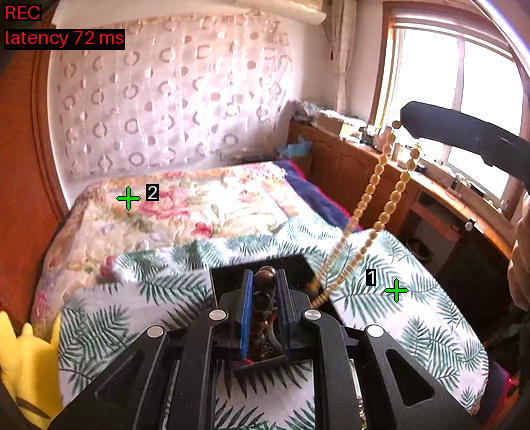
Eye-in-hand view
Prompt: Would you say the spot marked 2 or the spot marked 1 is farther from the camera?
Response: the spot marked 2

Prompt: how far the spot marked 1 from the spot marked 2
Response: roughly 1163 mm

